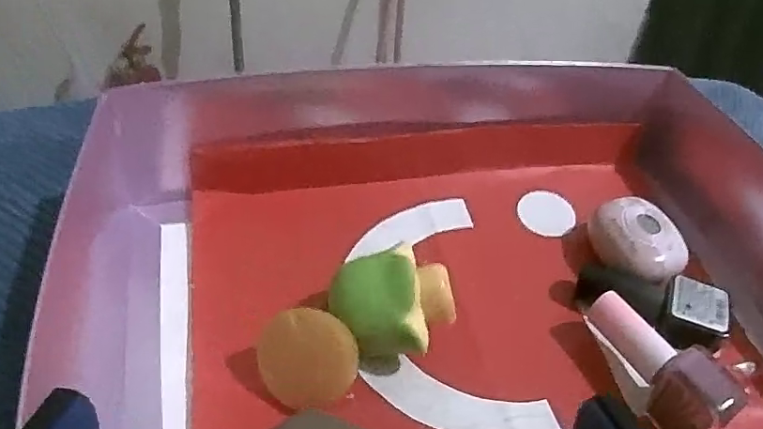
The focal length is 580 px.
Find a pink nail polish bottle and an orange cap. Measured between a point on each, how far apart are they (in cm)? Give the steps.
Pink nail polish bottle: pixel (664, 369), depth ≈ 18.9 cm
Orange cap: pixel (309, 359), depth ≈ 20.4 cm
Offset in the image plane ≈ 13.4 cm
Depth offset = 20.4 - 18.9 = 1.5 cm
Distance = √(offset in the image plane² + depth offset²) = √(13.4² + 1.5²) = 13.5 cm
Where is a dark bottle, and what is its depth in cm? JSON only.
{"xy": [679, 303], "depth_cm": 21.9}
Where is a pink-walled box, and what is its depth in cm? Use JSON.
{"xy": [94, 344], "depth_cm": 19.0}
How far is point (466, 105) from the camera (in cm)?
28.5
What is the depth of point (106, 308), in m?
0.215
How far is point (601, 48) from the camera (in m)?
1.466
